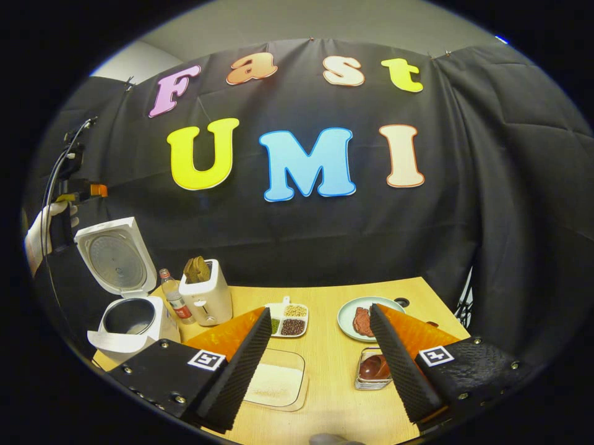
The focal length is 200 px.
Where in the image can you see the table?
(329,382)

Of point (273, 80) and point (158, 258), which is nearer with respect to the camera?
point (273, 80)

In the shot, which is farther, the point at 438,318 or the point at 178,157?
the point at 178,157

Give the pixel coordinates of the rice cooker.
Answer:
(125,296)

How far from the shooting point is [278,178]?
2.373 ft

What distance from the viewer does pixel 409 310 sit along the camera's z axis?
495 mm

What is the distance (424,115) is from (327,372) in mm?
1135

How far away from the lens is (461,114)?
58.3cm

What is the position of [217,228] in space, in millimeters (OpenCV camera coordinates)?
(-324, 25, 766)

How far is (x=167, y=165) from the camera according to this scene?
0.694 m

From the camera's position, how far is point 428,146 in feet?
2.205

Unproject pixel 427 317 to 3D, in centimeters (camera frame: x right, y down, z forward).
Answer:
(38.4, 32.7, 44.2)

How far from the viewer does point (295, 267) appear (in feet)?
2.632

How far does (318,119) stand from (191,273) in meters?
0.752

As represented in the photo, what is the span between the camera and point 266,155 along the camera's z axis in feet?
2.310

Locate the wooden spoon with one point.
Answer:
(373, 367)

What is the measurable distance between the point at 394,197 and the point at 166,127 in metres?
1.054

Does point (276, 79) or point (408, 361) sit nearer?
point (408, 361)

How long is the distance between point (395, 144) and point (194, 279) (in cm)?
90.8

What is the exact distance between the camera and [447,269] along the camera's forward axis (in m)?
0.694
